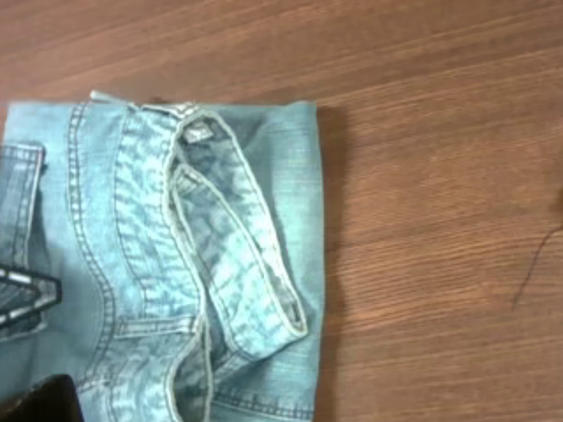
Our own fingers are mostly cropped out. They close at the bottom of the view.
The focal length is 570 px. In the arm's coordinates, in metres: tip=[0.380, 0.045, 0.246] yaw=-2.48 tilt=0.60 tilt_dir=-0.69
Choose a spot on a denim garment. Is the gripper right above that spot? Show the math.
Denim garment: pixel (155, 199)
Spot straight below the gripper: (431, 320)
Error right in the image ≈ -0.147 m
Error up in the image ≈ 0.066 m
Image right, in the arm's axes = (cos(yaw), sin(yaw)) = (cos(-2.48), sin(-2.48)) = (-0.789, -0.614)
Image up, in the arm's axes = (-sin(yaw), cos(yaw)) = (0.614, -0.789)
Move = error right · image right + error up · image up = -0.147 · (-0.789, -0.614) + 0.066 · (0.614, -0.789) = (0.157, 0.038) m
Target = tip + move = (0.380, 0.045) + (0.157, 0.038) = (0.537, 0.083) m
Length of the move = √(0.157² + 0.038²) = 0.162 m
Lined up (within 0.02 m)? 0.162 ≥ 0.02, so no
